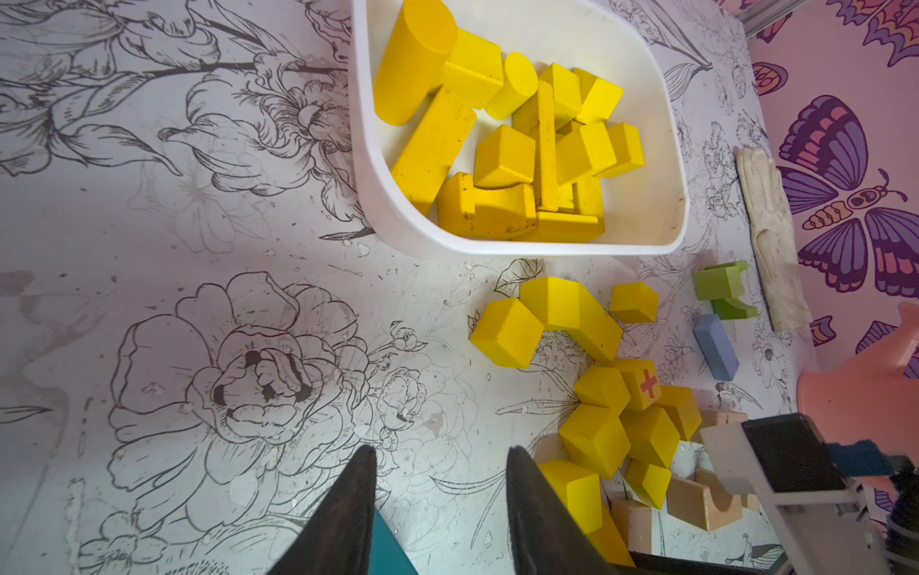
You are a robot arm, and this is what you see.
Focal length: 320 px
Question: Which word wrongly describes where the red cross is relative to the yellow cube at (x=505, y=336), left or right?
A) right
B) left
Answer: B) left

Question: If a robot used the red cross's position as its estimate of where the yellow block at (x=422, y=40) is, which way would that estimate be off in the image, right or left?
A) left
B) right
Answer: B) right

Question: If the photo is revealed on screen with a downward wipe, which of the yellow block at (x=422, y=40) or the yellow cube at (x=505, y=336) shows up first?
A) the yellow cube
B) the yellow block
Answer: B) the yellow block

Question: For a time-of-flight sensor at the lens, would the red cross or the yellow block at (x=422, y=40) return its echo later? Choose the red cross or the yellow block at (x=422, y=40).
A) the red cross
B) the yellow block
Answer: A) the red cross

Question: If y coordinates were measured upward from the bottom edge of the photo, which of the red cross or the yellow block at (x=422, y=40) would have the larger y?
A) the red cross
B) the yellow block
Answer: B) the yellow block

